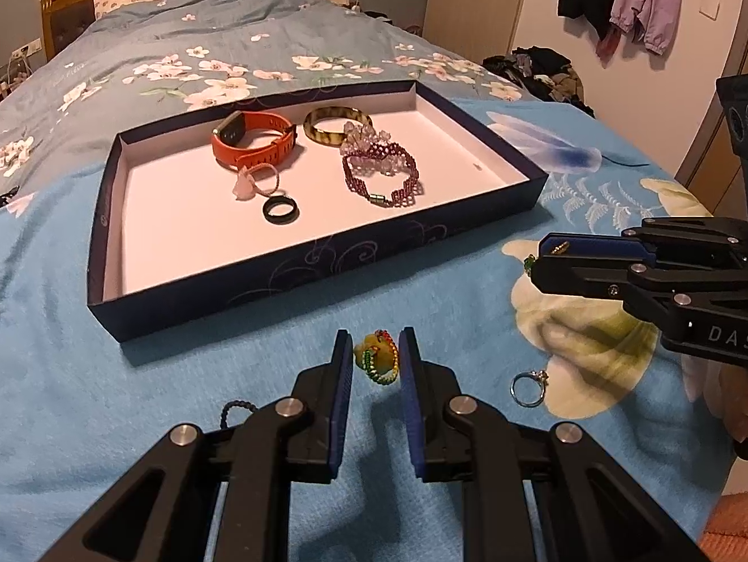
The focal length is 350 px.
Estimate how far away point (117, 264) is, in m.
0.169
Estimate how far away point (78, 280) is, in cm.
15.7
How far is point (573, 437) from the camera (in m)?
0.062
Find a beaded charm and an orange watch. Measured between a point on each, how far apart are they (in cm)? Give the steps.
Beaded charm: pixel (377, 354), depth ≈ 12.0 cm
Orange watch: pixel (230, 131), depth ≈ 25.0 cm
Gap across the image ≈ 17.5 cm
Depth gap = 25.0 − 12.0 = 13.0 cm
Straight-line distance = √(gap across the image² + depth gap²) = √(17.5² + 13.0²) = 21.8 cm
